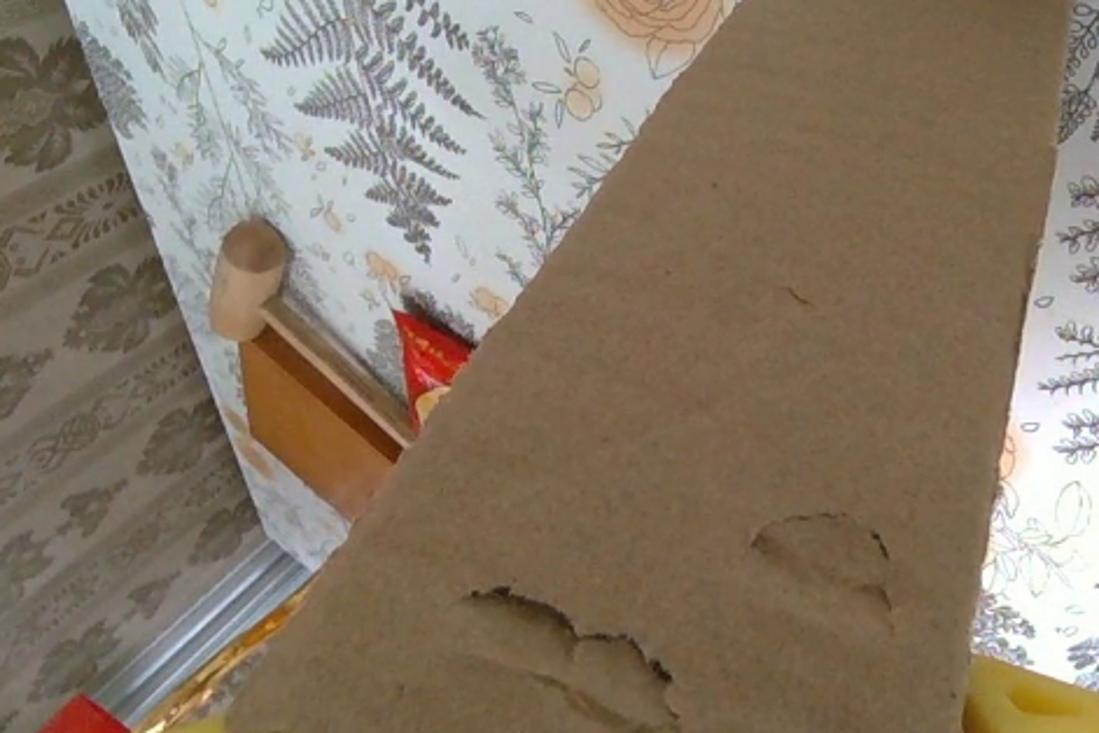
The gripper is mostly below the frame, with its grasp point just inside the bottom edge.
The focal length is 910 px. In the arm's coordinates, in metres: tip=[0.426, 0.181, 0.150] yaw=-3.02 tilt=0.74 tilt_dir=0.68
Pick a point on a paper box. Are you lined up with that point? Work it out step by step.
Paper box: at (631, 647)
Where the gripper would land if lowered vertically: (1092, 131)
Offset right in the image ≈ 0.001 m
Offset up in the image ≈ 0.022 m, after correcting for the viewing angle (in raw pixels, the point is below the landing spot)
Image right, in the arm's axes = (cos(yaw), sin(yaw)) = (cos(-3.02), sin(-3.02)) = (-0.993, -0.121)
Image up, in the arm's axes = (-sin(yaw), cos(yaw)) = (0.121, -0.993)
Move = offset right × image right + offset up × image up = 0.001 × (-0.993, -0.121) + 0.022 × (0.121, -0.993) = (0.002, -0.022) m
Goal = tip + move = (0.426, 0.181) + (0.002, -0.022) = (0.428, 0.159) m
Distance to move = √(0.002² + (-0.022)²) = 0.022 m
Lined up (within 0.02 m)? 0.022 ≥ 0.02, so no
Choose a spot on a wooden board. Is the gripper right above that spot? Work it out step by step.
Wooden board: at (309, 426)
Where the gripper would land if lowered vertically: (1092, 131)
Offset right in the image ≈ -0.301 m
Offset up in the image ≈ -0.263 m
Image right, in the arm's axes = (cos(yaw), sin(yaw)) = (cos(-3.02), sin(-3.02)) = (-0.993, -0.121)
Image up, in the arm's axes = (-sin(yaw), cos(yaw)) = (0.121, -0.993)
Move = offset right × image right + offset up × image up = -0.301 × (-0.993, -0.121) + (-0.263) × (0.121, -0.993) = (0.267, 0.298) m
Goal = tip + move = (0.426, 0.181) + (0.267, 0.298) = (0.693, 0.479) m
Distance to move = √(0.267² + 0.298²) = 0.400 m
Lined up (within 0.02 m)? 0.400 ≥ 0.02, so no
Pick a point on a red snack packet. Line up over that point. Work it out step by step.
Red snack packet: at (435, 355)
Where the gripper would land if lowered vertically: (1092, 131)
Offset right in the image ≈ -0.191 m
Offset up in the image ≈ -0.156 m
Image right, in the arm's axes = (cos(yaw), sin(yaw)) = (cos(-3.02), sin(-3.02)) = (-0.993, -0.121)
Image up, in the arm's axes = (-sin(yaw), cos(yaw)) = (0.121, -0.993)
Move = offset right × image right + offset up × image up = -0.191 × (-0.993, -0.121) + (-0.156) × (0.121, -0.993) = (0.171, 0.178) m
Goal = tip + move = (0.426, 0.181) + (0.171, 0.178) = (0.597, 0.359) m
Distance to move = √(0.171² + 0.178²) = 0.247 m
Lined up to begin with (within 0.02 m)? 0.247 ≥ 0.02, so no
